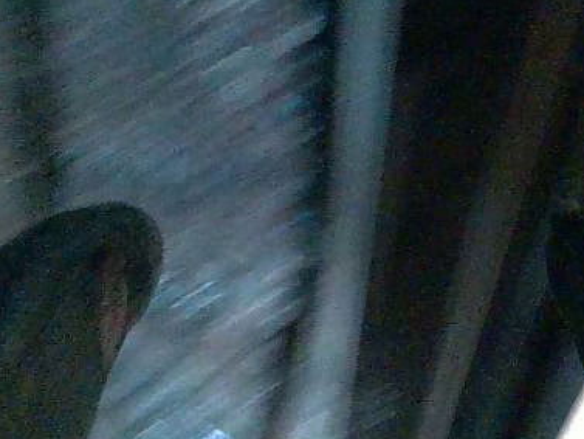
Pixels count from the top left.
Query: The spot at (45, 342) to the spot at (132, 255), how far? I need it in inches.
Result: 1.0
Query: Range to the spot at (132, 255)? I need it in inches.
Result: 3.6
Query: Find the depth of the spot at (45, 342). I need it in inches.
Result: 2.6
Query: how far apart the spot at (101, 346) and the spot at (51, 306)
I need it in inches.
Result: 0.5
